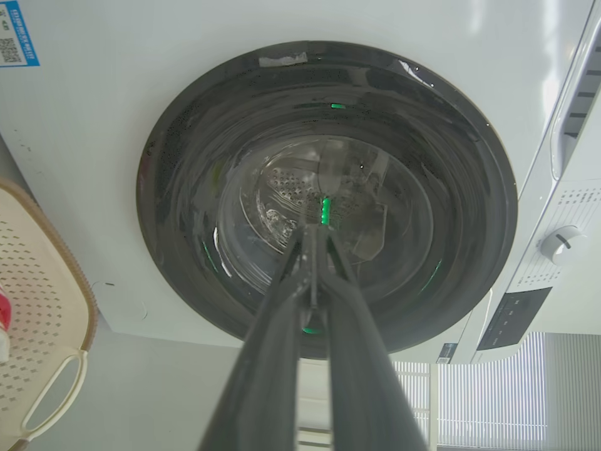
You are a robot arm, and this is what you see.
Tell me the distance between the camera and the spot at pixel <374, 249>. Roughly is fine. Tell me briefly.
Its depth is about 49 centimeters.
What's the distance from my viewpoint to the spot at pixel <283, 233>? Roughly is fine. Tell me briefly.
51 centimeters, roughly.
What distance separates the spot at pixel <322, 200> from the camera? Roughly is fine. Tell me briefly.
46 centimeters or so.
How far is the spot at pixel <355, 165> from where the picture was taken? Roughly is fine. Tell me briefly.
Maybe 41 centimeters.
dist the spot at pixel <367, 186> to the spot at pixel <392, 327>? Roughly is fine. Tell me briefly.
23 centimeters or so.
